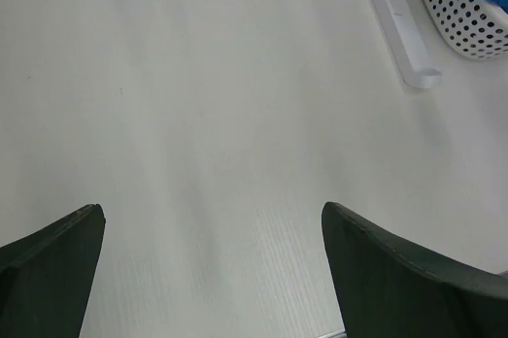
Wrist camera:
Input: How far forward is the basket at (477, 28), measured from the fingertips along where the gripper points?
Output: Approx. 31 cm.
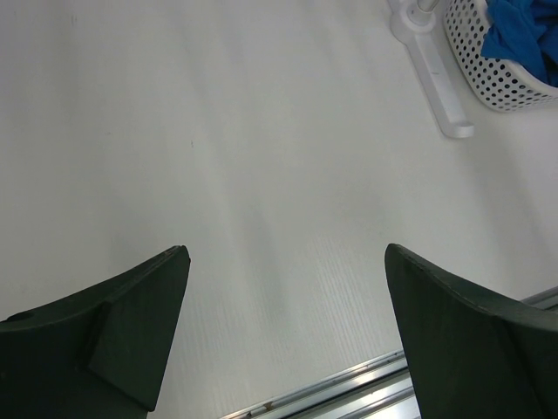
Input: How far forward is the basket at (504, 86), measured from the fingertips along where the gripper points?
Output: Approx. 33 cm.
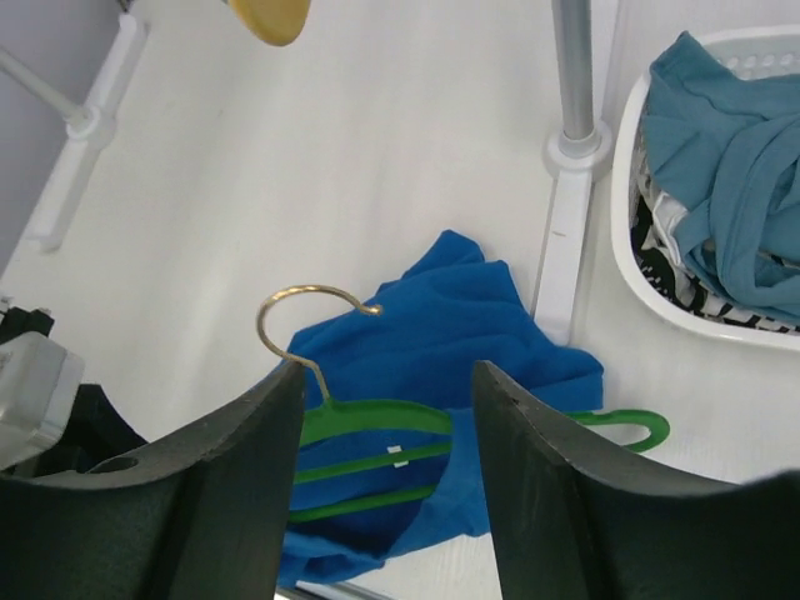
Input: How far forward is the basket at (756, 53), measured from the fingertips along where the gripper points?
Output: Approx. 30 cm.
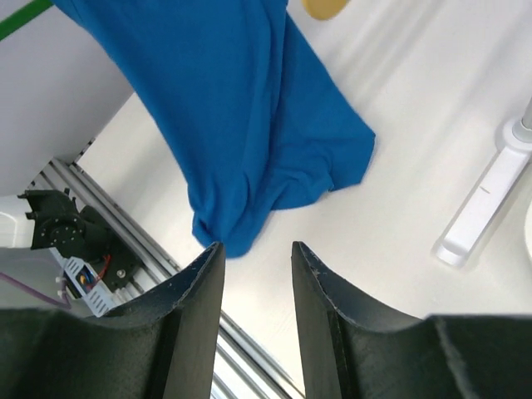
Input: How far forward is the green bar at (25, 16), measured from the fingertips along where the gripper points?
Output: Approx. 28 cm.
